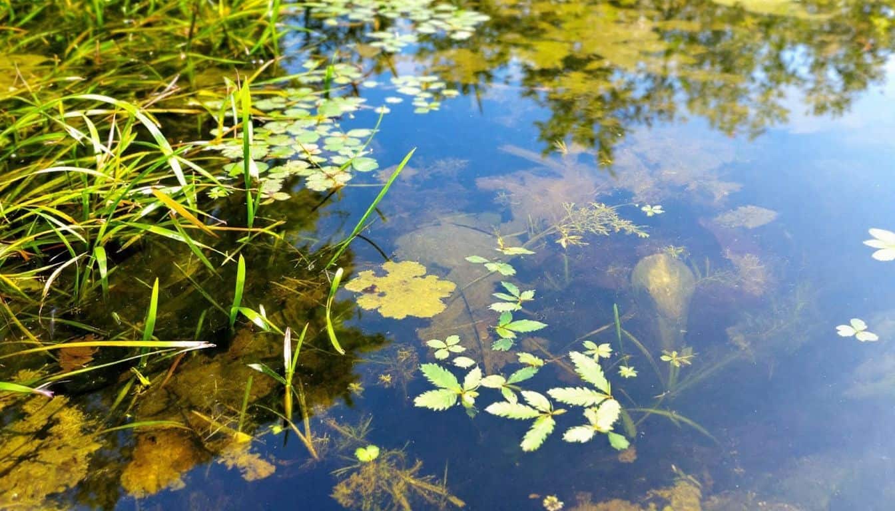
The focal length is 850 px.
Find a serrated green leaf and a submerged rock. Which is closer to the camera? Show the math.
Serrated green leaf: at (577, 396), depth ≈ 91.8 cm
Submerged rock: at (666, 293), depth ≈ 106.5 cm
Comparison: 91.8 < 106.5
Answer: serrated green leaf
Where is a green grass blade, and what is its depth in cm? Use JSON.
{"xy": [369, 209], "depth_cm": 110.6}
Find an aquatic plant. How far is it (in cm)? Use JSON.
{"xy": [401, 291], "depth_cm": 108.5}
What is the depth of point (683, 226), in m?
1.186
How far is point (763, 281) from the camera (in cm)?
108.5
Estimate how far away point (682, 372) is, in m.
0.962
